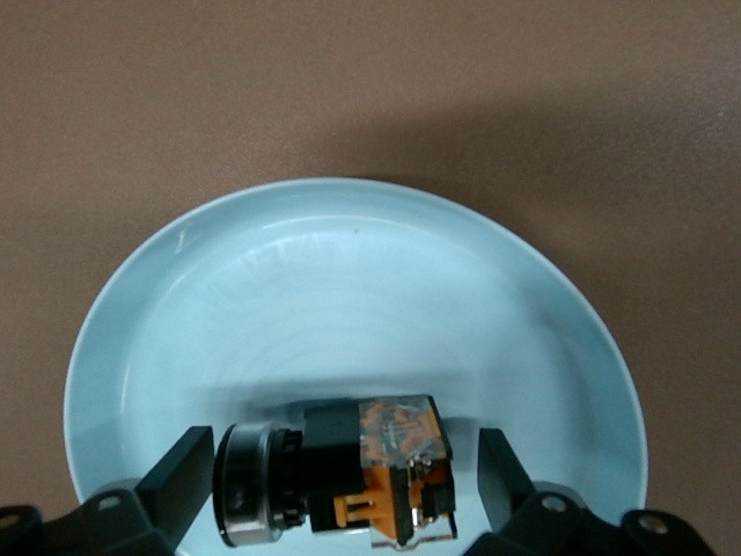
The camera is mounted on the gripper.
Give the fingertip-relative position of the pale blue plate at (349, 266), gripper frame.
right: 3mm, up: 69mm, back: 21mm
camera to the orange switch at (349, 473) distance pls
123mm
From the jaws, how far left or right is the orange switch at (349, 473)?
right: 4mm
